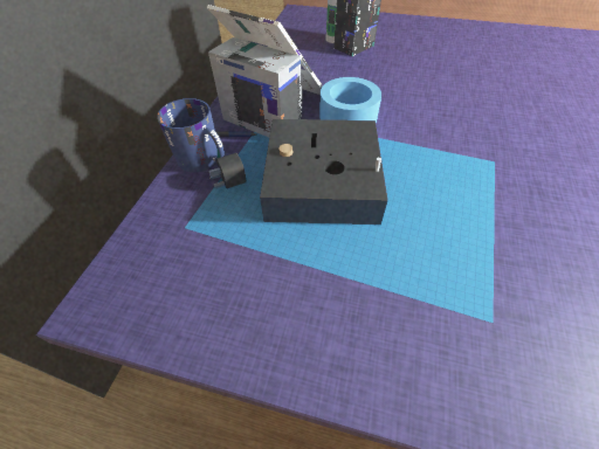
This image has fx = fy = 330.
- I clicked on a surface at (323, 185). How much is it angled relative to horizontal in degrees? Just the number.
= 0
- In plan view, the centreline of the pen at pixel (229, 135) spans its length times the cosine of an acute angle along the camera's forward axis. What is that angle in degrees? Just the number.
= 87
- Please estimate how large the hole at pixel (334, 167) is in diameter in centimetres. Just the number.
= 3
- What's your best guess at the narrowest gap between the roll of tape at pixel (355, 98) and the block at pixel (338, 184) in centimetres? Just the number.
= 3
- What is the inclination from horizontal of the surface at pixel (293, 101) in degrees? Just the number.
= 90
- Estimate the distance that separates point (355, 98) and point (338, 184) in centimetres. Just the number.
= 28
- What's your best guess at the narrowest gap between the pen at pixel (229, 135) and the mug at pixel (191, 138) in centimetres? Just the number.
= 2
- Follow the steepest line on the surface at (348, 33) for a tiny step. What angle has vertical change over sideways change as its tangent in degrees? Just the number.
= 89
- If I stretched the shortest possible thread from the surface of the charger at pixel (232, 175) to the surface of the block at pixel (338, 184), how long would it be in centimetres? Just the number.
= 3
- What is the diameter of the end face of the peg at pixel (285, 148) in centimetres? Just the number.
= 2
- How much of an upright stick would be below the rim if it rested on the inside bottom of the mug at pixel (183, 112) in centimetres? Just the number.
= 8
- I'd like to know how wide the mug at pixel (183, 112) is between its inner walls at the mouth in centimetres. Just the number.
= 7
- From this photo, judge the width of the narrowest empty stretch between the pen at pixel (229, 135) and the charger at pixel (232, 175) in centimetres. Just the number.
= 8
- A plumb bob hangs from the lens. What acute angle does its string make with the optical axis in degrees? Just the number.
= 38
